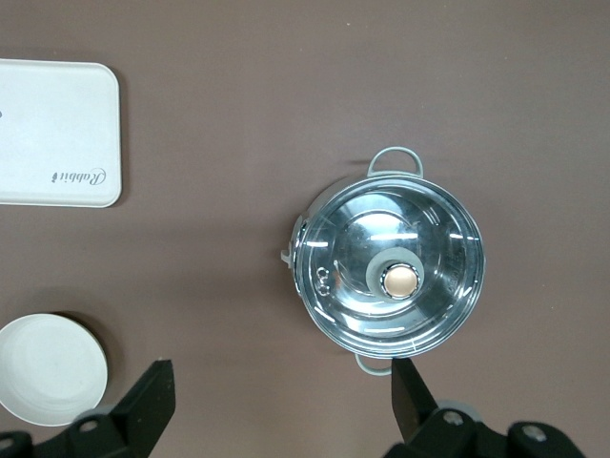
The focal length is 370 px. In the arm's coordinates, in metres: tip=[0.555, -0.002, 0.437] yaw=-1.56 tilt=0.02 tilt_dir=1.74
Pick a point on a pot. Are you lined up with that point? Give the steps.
Pot: pixel (384, 257)
Where the gripper would land: (302, 246)
Error right in the image: about 0.099 m
Error up in the image: about -0.007 m
Image right, in the arm's axes = (cos(yaw), sin(yaw)) = (cos(-1.56), sin(-1.56)) = (0.011, -1.000)
Image up, in the arm's axes = (-sin(yaw), cos(yaw)) = (1.000, 0.011)
Move = error right * image right + error up * image up = 0.099 * (0.011, -1.000) + (-0.007) * (1.000, 0.011) = (-0.006, -0.099) m
New position = tip + move = (0.555, -0.002) + (-0.006, -0.099) = (0.549, -0.101) m
Length of the move = sqrt((-0.006)^2 + (-0.099)^2) = 0.099 m
Lined up (within 0.02 m)? 0.099 >= 0.02, so no
